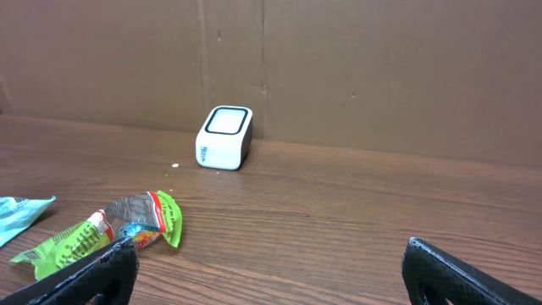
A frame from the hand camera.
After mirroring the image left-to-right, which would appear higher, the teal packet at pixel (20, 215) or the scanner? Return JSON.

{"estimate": "the scanner"}

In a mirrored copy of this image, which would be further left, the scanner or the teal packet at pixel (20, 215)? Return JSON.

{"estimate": "the scanner"}

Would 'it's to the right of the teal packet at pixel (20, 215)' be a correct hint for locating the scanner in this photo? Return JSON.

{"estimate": "yes"}

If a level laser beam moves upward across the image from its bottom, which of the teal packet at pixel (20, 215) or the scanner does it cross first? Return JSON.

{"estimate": "the teal packet"}

